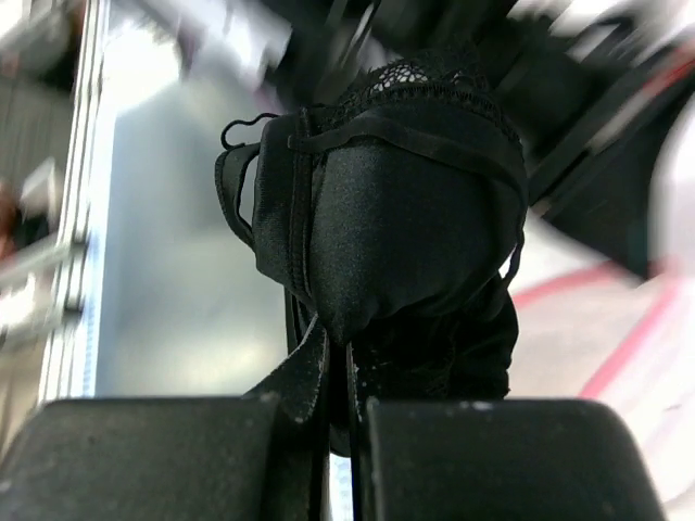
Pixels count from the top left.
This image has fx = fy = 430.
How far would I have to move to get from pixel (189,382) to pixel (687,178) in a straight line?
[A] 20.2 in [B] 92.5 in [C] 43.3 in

A

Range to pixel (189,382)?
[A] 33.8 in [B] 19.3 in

B

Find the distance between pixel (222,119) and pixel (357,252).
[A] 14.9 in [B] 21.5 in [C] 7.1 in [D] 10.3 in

B

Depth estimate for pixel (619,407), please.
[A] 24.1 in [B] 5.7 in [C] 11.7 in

C

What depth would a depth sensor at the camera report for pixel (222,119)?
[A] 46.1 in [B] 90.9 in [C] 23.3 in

C

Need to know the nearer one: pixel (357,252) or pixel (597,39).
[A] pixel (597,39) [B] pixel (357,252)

B

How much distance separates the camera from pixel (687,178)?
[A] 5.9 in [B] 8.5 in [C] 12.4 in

C

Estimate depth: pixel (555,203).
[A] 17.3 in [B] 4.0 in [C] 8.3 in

C

